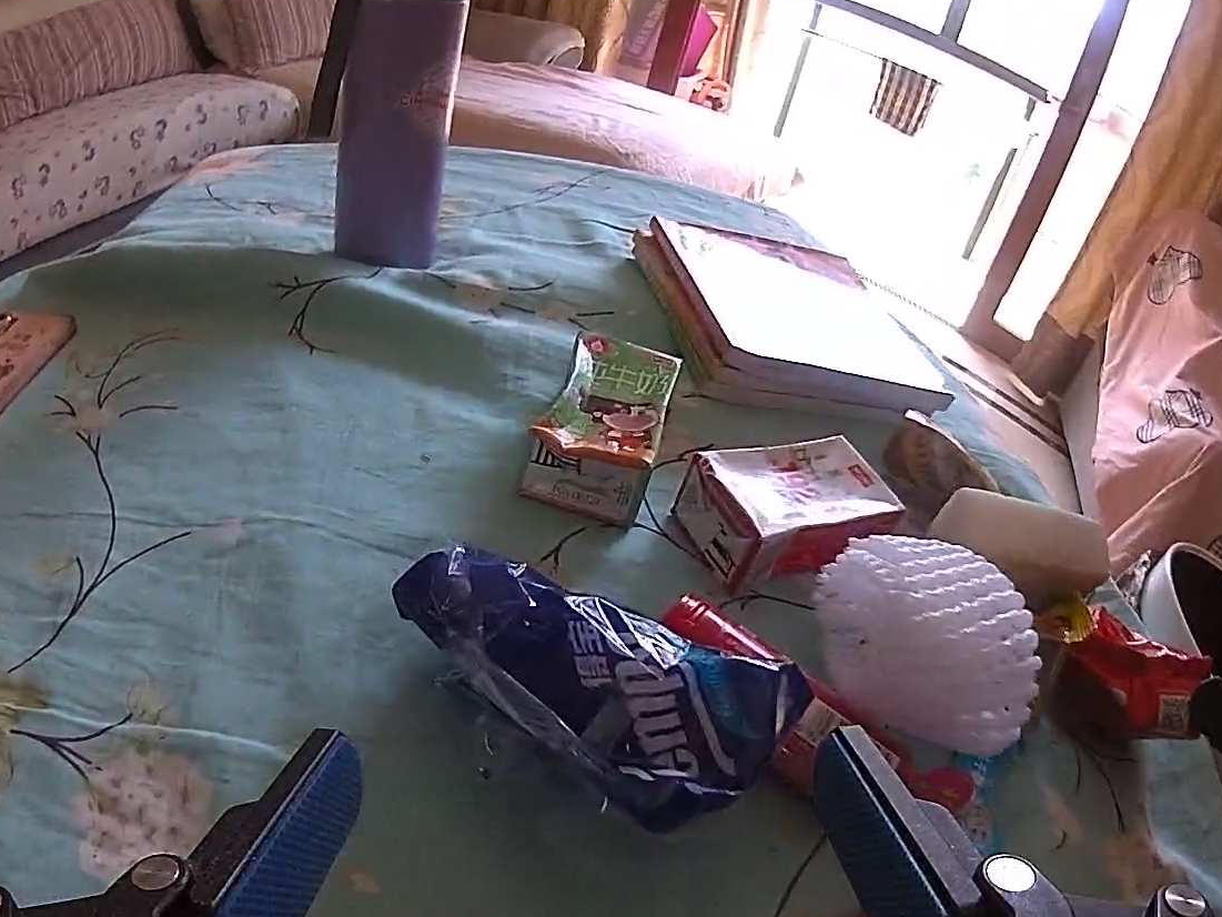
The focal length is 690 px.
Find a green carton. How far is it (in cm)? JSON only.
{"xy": [604, 436], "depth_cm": 25.1}
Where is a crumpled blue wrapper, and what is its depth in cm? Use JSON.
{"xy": [615, 692], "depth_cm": 15.7}
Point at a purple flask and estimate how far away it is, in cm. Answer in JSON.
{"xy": [399, 114], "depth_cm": 28.9}
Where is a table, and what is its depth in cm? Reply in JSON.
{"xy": [193, 492], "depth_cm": 22.7}
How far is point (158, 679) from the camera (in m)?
0.176
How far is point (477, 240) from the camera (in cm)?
40.4
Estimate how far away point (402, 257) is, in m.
0.354
